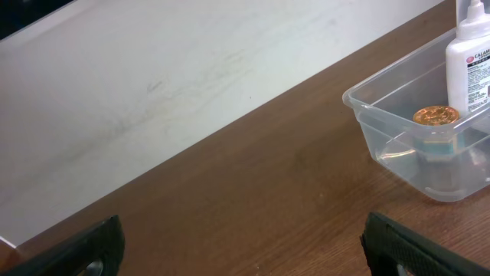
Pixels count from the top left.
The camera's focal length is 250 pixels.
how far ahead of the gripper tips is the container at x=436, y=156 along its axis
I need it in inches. 4.4 inches
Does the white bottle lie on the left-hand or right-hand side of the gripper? right
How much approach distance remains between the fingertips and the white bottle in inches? 8.0 inches
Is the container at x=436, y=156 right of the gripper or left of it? right
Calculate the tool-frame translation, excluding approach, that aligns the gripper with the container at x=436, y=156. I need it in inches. right 6.5 inches, down 1.3 inches
